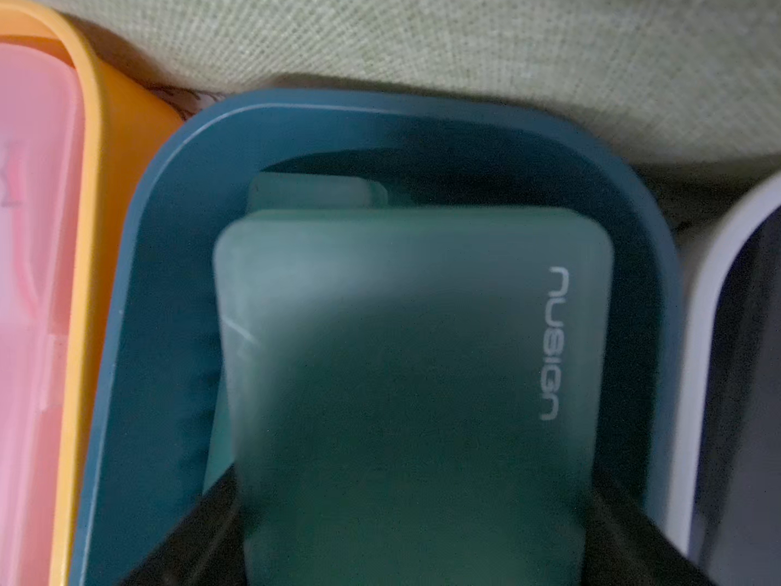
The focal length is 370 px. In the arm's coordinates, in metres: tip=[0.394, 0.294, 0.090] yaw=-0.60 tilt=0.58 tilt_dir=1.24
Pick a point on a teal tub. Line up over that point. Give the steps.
Teal tub: pixel (166, 185)
Where the gripper would land: (425, 436)
Offset right in the image ~ -0.086 m
Offset up in the image ~ 0.073 m
Image right, in the arm's axes = (cos(yaw), sin(yaw)) = (cos(-0.60), sin(-0.60)) = (0.825, -0.565)
Image up, in the arm's axes = (-sin(yaw), cos(yaw)) = (0.565, 0.825)
Move = offset right * image right + offset up * image up = -0.086 * (0.825, -0.565) + 0.073 * (0.565, 0.825) = (-0.030, 0.109) m
Target = tip + move = (0.394, 0.294) + (-0.030, 0.109) = (0.364, 0.403) m
Length of the move = sqrt((-0.030)**2 + 0.109**2) = 0.113 m
Lined up already (within 0.02 m)? 0.113 >= 0.02, so no
